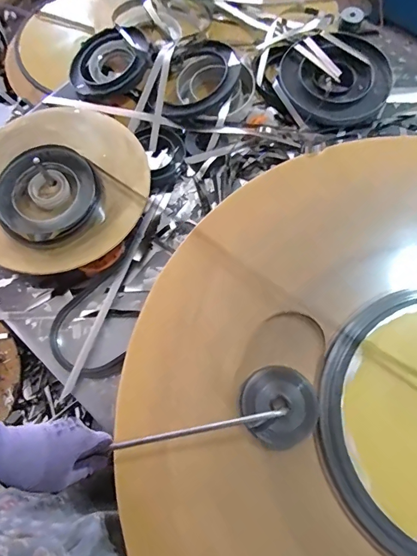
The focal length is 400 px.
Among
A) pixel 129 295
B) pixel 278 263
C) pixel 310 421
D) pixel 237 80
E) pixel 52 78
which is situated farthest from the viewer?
pixel 52 78

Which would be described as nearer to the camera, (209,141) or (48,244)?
(48,244)

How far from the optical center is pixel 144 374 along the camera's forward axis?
1.620ft

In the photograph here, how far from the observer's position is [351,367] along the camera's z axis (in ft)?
1.60

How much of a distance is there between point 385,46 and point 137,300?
2.235 ft

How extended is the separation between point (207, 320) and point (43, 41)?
806 millimetres

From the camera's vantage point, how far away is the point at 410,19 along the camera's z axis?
163.5 centimetres

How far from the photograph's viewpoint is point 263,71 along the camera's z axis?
747 millimetres

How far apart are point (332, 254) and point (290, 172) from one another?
141 mm

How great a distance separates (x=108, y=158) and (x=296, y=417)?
0.47 meters

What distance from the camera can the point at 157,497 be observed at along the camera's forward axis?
0.49m

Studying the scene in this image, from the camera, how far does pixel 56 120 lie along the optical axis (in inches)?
25.85

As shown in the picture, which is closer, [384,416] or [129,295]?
[384,416]

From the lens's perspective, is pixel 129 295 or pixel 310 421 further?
pixel 129 295

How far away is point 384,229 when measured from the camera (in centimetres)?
57.9

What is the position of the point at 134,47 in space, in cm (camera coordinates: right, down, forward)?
(-12.9, -39.8, 70.8)

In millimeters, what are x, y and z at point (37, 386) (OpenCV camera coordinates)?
(-545, 347, 1241)

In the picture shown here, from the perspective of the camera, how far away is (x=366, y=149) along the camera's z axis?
620mm

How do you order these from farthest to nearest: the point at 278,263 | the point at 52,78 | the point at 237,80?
the point at 52,78 > the point at 237,80 > the point at 278,263

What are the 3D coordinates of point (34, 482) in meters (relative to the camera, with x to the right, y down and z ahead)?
(-0.168, 0.196, 0.368)

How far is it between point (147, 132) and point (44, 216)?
242 mm

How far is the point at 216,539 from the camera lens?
493mm

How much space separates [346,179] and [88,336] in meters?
0.44
